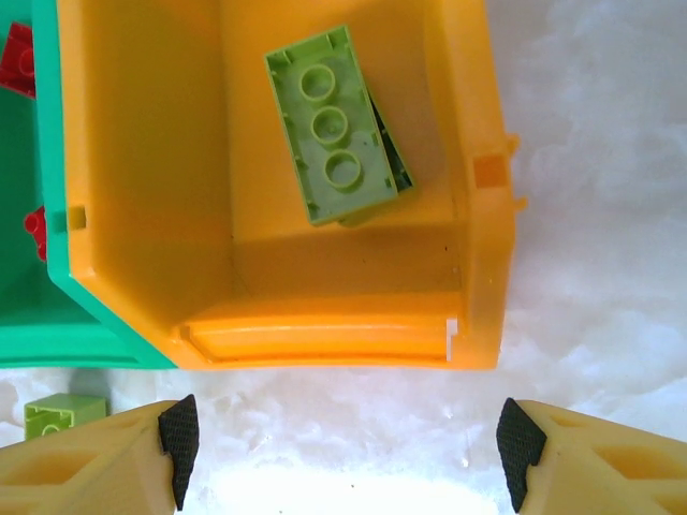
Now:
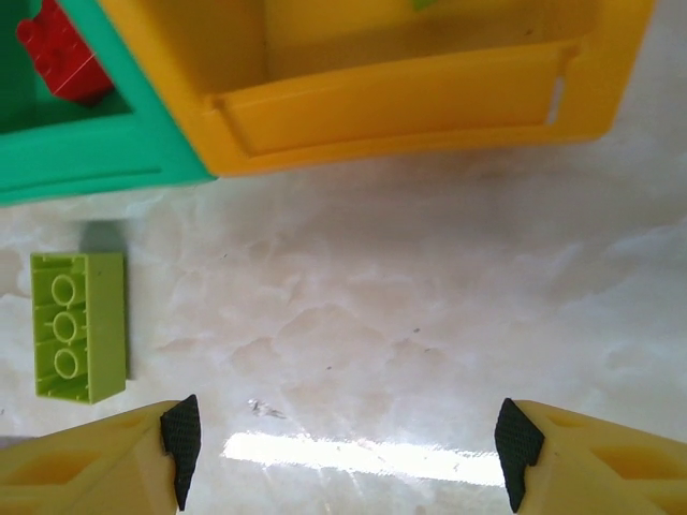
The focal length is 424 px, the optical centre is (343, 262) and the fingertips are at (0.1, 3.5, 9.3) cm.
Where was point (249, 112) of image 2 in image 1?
[210, 337]
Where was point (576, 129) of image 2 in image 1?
[471, 362]
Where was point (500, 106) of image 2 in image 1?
[408, 347]
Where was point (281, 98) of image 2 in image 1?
[235, 331]
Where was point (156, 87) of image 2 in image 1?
[130, 325]
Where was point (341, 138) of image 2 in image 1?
[286, 354]
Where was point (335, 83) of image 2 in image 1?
[277, 325]
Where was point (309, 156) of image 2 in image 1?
[261, 363]
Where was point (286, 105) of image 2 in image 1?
[239, 335]
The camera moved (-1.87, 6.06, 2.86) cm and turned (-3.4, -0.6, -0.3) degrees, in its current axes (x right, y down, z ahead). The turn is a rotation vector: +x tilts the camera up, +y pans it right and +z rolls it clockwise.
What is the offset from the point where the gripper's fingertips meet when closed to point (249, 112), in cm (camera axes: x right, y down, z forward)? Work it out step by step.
Same point in image 1: (210, 337)
Lens distortion: small
Without the rotation = (210, 337) rotated by (3.4, 0.6, 0.3) degrees = (216, 310)
Shift in y = 310 - 112 = 198 px
Pixels from centre = 310 - 262 = 48 px
Depth = (focal length * move down - pixels from centre * move ahead) / shift = (424 * 6.06 - 48 * 2.86) / 198 = (2569.44 - 137.28) / 198 = 2432.16 / 198 = 12.3 cm
Right of the camera = (x - centre x) * depth / focal length = (249 - 343) * 12.3 / 424 = -2.7 cm
Down from the camera = (y - centre y) * depth / focal length = (112 - 262) * 12.3 / 424 = -4.4 cm
Offset = (right, down, depth) - fingertips = (-2.7, -4.4, 12.3) - (0.1, 3.5, 9.3) = (-2.8, -7.9, 3.0) cm
Between the fingers? no
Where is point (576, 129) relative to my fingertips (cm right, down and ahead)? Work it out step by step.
Same point in image 1: (471, 362)
Lens distortion: small
Without the rotation = (471, 362) rotated by (3.4, 0.6, 0.3) degrees = (474, 337)
Shift in y = 337 - 129 = 208 px
Pixels from centre = 337 - 262 = 75 px
Depth = (focal length * move down - pixels from centre * move ahead) / shift = (424 * 6.06 - 75 * 2.86) / 208 = (2569.44 - 214.5) / 208 = 2354.94 / 208 = 11.3 cm
Right of the camera = (x - centre x) * depth / focal length = (576 - 343) * 11.3 / 424 = 6.2 cm
Down from the camera = (y - centre y) * depth / focal length = (129 - 262) * 11.3 / 424 = -3.5 cm
Offset = (right, down, depth) - fingertips = (6.2, -3.5, 11.3) - (0.1, 3.5, 9.3) = (6.1, -7.0, 2.0) cm
Between the fingers? no
